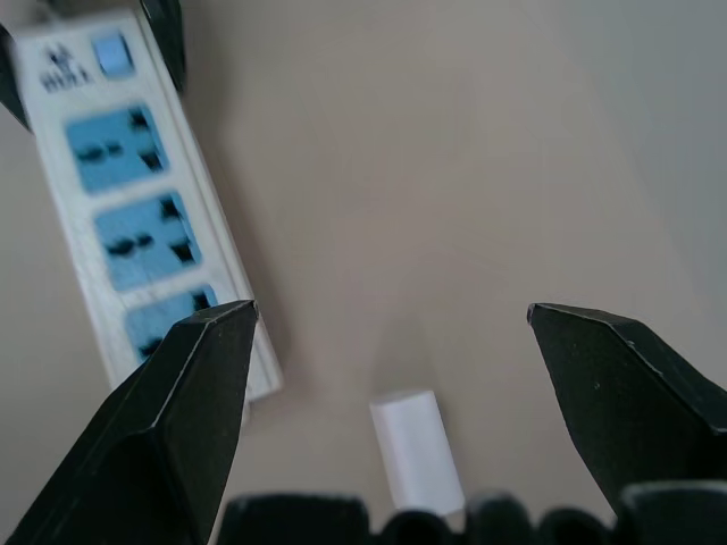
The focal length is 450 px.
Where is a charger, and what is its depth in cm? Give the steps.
Pixel: (417, 449)
Edges: (384, 464), (449, 445)
Span in pixels = sqrt((449 - 384)^2 + (464 - 445)^2) = 68 px
Real span: about 2.7 cm
Distance from the camera = focal length * real span / span in pixels = 450 * 2.7 / 68 = 17.9 cm
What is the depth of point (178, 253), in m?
0.180
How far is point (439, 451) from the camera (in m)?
0.181
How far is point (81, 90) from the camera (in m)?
0.187
